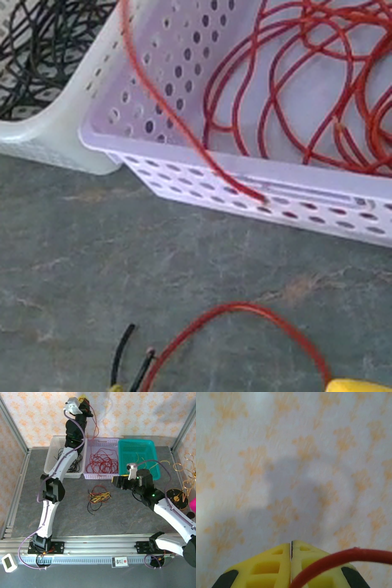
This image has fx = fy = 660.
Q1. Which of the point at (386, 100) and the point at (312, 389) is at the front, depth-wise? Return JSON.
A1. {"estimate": "point at (312, 389)"}

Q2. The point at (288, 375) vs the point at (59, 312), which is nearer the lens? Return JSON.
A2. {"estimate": "point at (288, 375)"}

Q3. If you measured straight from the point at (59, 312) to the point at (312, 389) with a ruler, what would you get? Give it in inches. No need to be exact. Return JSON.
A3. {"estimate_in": 6}

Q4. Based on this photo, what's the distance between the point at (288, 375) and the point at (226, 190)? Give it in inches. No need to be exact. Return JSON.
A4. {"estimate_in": 4}

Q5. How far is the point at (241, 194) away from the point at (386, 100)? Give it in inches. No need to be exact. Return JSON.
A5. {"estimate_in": 4}

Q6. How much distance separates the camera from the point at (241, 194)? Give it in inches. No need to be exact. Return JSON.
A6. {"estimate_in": 14}

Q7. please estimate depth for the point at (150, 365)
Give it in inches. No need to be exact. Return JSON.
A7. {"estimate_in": 14}

